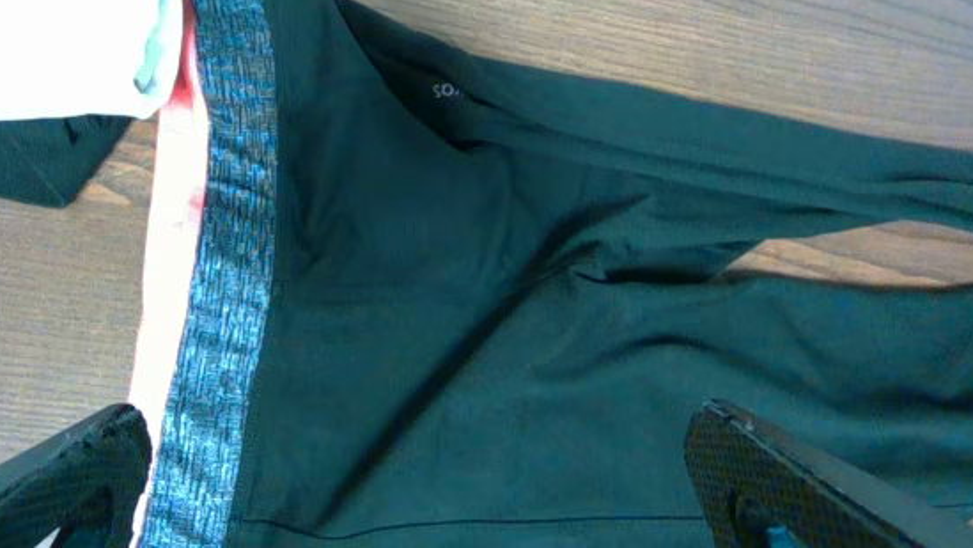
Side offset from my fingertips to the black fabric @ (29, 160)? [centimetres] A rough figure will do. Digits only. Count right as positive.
-19
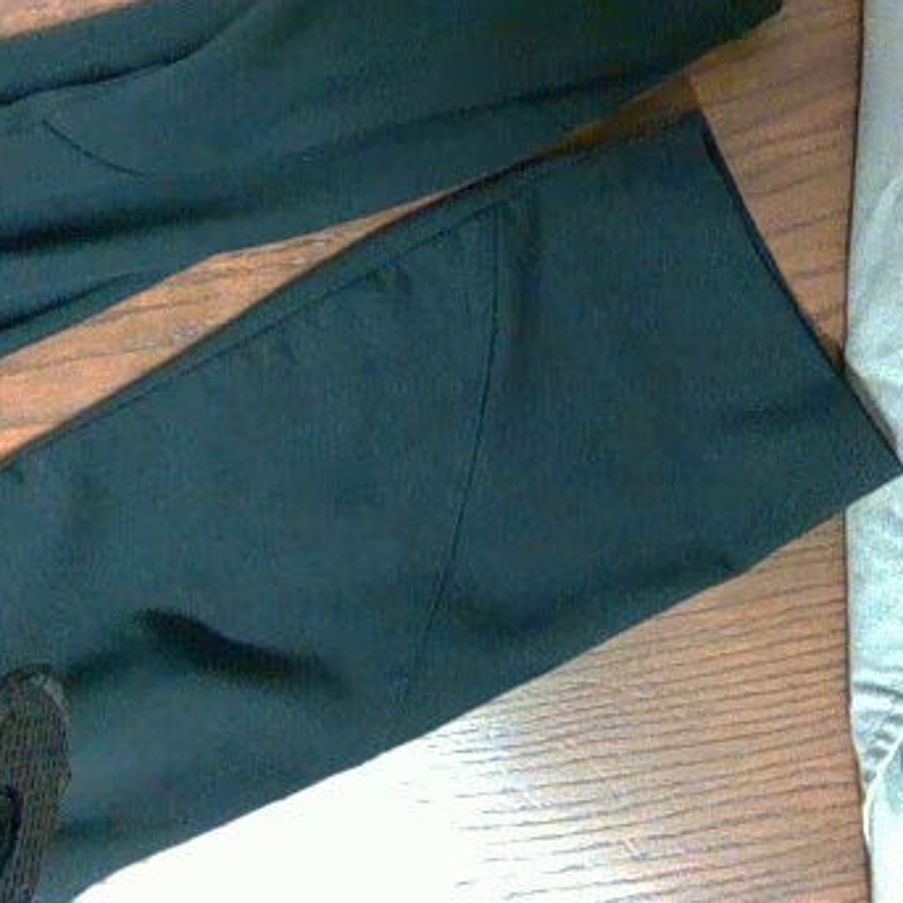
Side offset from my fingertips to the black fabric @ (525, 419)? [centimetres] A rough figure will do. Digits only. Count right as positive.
+1
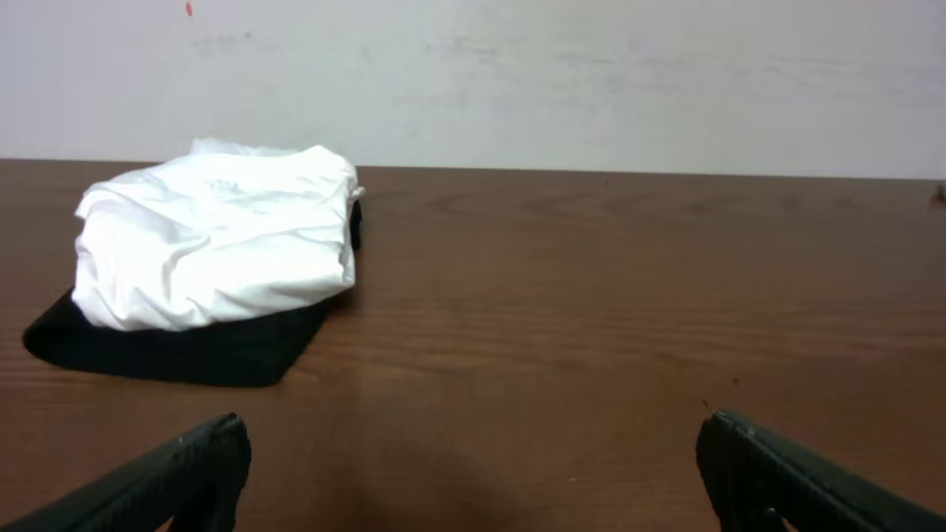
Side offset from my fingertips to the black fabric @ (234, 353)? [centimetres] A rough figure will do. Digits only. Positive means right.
-15
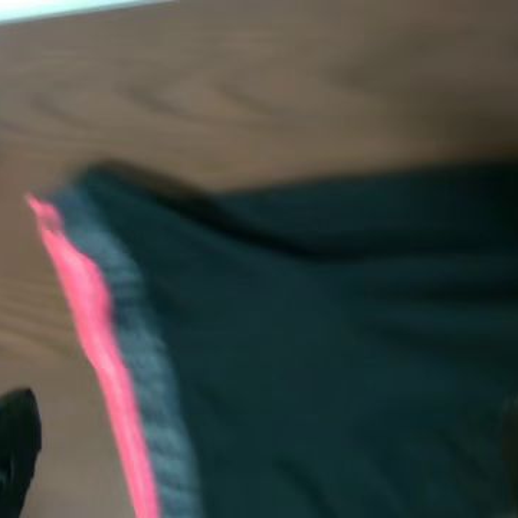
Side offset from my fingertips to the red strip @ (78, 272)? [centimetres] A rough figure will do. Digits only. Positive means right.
-17
